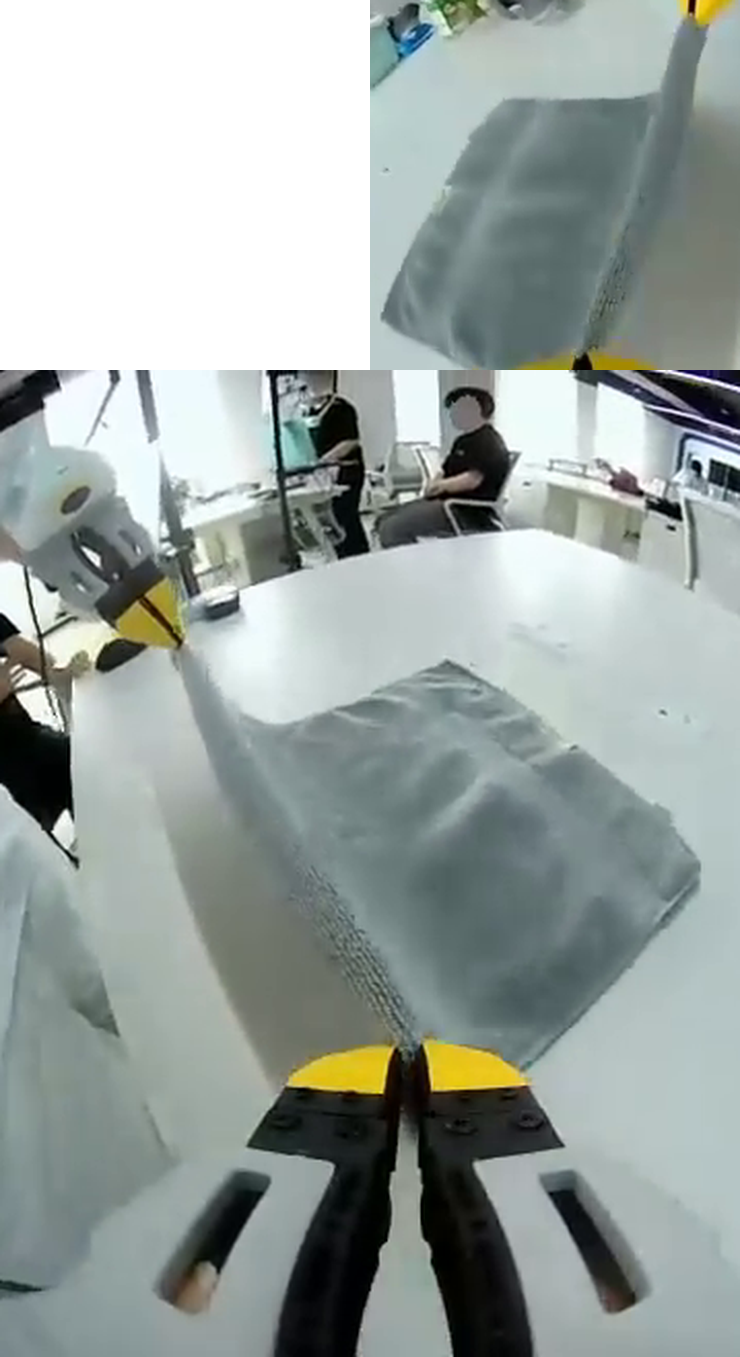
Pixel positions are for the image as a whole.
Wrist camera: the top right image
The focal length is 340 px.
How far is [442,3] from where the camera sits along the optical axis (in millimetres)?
685

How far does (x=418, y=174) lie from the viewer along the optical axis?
45.7 cm

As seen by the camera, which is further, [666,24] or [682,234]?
[666,24]

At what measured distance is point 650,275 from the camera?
27.1 centimetres

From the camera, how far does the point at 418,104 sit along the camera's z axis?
0.591 metres

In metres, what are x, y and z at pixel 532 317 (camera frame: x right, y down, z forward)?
(-0.021, 0.113, 0.280)

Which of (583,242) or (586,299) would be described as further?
(583,242)

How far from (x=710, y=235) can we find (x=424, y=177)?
14.28 inches

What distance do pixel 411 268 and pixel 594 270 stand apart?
209 millimetres

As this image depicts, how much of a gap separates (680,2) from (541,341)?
1.065 feet

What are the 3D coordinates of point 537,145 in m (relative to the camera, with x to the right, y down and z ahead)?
(-0.021, -0.047, 0.407)

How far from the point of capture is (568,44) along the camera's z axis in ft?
1.803

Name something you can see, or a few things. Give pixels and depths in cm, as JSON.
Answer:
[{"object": "grey towel", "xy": [528, 226], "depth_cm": 33.8}]

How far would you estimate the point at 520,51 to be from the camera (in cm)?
58.7

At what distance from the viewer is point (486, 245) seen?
340 mm

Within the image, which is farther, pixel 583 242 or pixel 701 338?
pixel 583 242

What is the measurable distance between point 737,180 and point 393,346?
389 mm

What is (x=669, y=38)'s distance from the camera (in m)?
0.483
